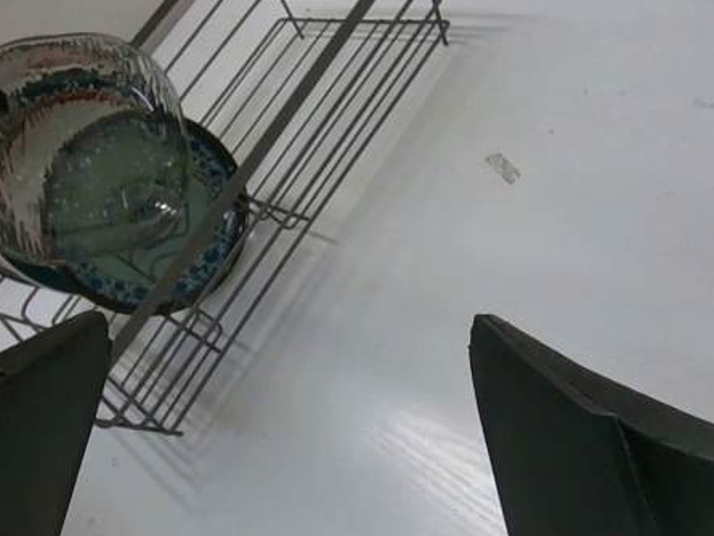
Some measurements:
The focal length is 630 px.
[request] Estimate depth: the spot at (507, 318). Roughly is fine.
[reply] 356 millimetres
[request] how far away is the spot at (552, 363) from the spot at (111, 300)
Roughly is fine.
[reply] 395 millimetres
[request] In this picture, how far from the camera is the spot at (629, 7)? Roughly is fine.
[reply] 430 millimetres
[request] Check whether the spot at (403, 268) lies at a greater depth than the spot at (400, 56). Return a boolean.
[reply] False
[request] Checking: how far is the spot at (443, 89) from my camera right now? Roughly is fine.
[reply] 478 millimetres
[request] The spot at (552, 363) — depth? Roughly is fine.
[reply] 110 millimetres
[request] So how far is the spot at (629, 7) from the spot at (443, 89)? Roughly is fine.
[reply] 134 millimetres
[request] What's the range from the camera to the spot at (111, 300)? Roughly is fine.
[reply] 444 millimetres
